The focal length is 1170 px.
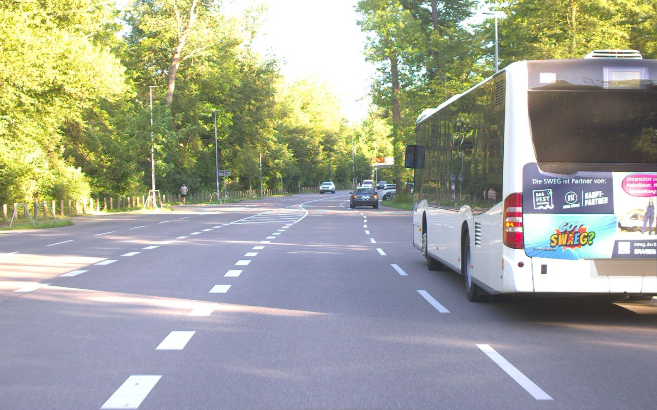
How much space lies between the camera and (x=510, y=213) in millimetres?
12501

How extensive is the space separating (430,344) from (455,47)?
67.0 meters

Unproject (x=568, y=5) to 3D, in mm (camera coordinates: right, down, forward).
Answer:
(11128, -8938, 53946)

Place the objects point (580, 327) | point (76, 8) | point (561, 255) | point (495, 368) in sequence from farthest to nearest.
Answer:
point (76, 8), point (580, 327), point (561, 255), point (495, 368)

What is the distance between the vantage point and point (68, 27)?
50571mm

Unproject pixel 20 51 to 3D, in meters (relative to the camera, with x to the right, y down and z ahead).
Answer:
(-12.19, -5.93, 46.79)

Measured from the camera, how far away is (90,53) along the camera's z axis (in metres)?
48.6

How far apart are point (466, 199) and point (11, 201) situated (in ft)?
124

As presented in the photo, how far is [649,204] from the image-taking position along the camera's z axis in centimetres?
1157

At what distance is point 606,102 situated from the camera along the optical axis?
37.9 ft

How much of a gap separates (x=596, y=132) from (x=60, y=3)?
41815 mm

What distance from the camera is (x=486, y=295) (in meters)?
14.9

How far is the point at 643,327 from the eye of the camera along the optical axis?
506 inches

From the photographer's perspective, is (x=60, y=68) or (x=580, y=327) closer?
(x=580, y=327)

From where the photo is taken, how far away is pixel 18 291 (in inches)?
663

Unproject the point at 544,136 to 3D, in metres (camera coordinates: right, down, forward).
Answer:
(2.15, -0.63, 11.54)

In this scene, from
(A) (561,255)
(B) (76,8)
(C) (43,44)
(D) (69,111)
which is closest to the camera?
(A) (561,255)

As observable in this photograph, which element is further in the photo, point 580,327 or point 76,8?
point 76,8

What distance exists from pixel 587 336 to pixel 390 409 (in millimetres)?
4550

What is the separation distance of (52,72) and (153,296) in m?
34.4

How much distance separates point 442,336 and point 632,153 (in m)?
2.64

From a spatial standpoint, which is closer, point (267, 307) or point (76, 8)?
point (267, 307)

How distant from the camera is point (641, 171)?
11.8 meters
